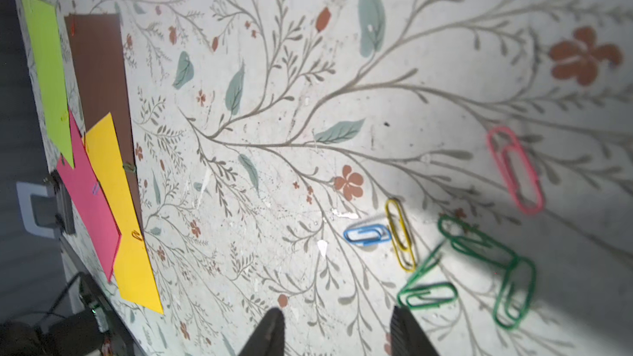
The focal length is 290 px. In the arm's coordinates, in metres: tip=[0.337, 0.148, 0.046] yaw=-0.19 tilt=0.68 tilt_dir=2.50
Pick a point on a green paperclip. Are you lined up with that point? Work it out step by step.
Green paperclip: pixel (416, 297)
Going straight down, the gripper lands at: (396, 269)
Gap right in the image ≈ 0.010 m
Gap up in the image ≈ -0.009 m
Image right, in the arm's axes = (cos(yaw), sin(yaw)) = (cos(-0.19), sin(-0.19)) = (0.982, -0.189)
Image up, in the arm's axes = (-sin(yaw), cos(yaw)) = (0.189, 0.982)
Move = gap right × image right + gap up × image up = 0.010 × (0.982, -0.189) + (-0.009) × (0.189, 0.982) = (0.008, -0.011) m
Target = tip + move = (0.337, 0.148) + (0.008, -0.011) = (0.345, 0.137) m
Length of the move = √(0.008² + (-0.011)²) = 0.014 m
Lined up (within 0.02 m)? 0.014 < 0.02, so yes
